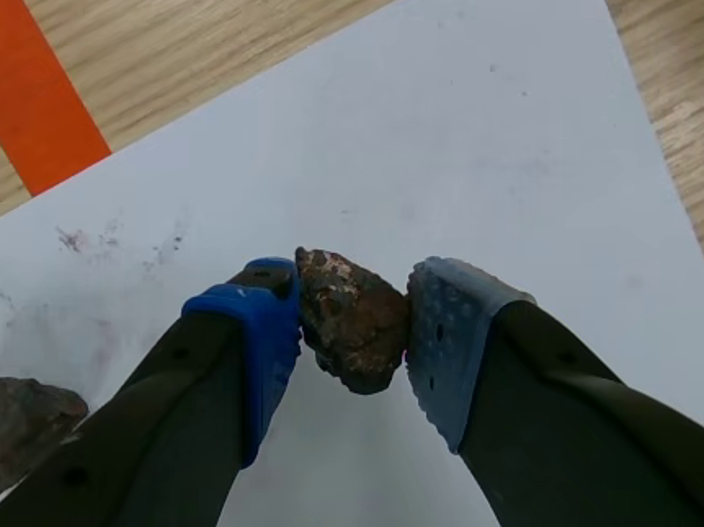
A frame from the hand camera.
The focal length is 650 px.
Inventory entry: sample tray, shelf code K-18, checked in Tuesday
Estimate the camera's range to the brown mineral seen at x=352, y=318.
=> around 12.9 cm
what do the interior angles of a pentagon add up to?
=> 540 degrees
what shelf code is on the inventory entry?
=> The shelf code is K-18.
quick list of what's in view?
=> Two rocks, gripper jaws, white paper, orange strip, wood-grain surface
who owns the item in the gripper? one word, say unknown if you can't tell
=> Unknown
Judging from the image, how far is the brown mineral seen at x=352, y=318 from the spot seen at x=17, y=428?
=> around 7.1 cm
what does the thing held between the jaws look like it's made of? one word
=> Stone
